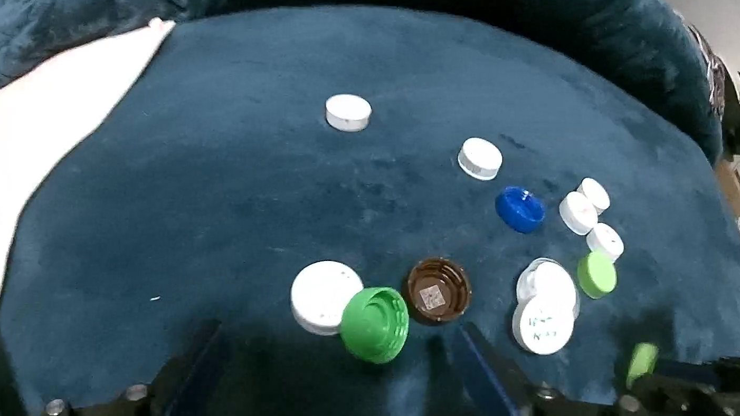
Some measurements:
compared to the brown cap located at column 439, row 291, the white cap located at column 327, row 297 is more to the left in this shot.
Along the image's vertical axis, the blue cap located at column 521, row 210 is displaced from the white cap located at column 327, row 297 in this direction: up.
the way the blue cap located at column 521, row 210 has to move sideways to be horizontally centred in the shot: left.
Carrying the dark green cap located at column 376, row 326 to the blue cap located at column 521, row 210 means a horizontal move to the right in the frame.
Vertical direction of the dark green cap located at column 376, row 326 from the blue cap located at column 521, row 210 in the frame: down
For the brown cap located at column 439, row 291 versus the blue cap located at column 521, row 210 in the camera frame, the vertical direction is down.
